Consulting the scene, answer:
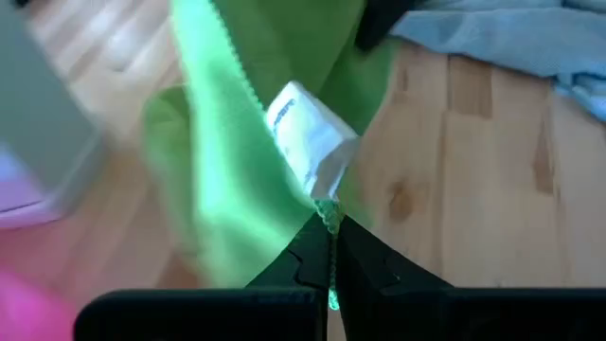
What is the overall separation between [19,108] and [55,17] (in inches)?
10.47

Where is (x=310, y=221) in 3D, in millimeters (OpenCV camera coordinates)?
(1, 15, 95)

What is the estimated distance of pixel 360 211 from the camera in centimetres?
23.2

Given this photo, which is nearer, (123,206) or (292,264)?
(292,264)

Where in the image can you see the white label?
(308, 142)

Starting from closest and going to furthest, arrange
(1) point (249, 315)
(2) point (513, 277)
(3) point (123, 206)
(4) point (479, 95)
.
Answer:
(1) point (249, 315) < (2) point (513, 277) < (3) point (123, 206) < (4) point (479, 95)

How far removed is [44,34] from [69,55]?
0.056 m

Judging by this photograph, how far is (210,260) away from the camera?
0.215 metres

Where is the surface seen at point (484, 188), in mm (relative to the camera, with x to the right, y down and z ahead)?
(139, 11, 237)

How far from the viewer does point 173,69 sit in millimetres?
312

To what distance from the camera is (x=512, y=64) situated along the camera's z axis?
11.31 inches

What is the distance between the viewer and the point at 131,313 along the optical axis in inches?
1.37

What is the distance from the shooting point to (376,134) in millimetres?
265

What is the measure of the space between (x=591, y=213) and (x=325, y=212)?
24.3cm

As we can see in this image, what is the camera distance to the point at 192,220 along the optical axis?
233 mm

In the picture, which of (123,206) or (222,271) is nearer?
(222,271)

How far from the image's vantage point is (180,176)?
0.250 metres

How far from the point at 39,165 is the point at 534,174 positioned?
36.0 cm
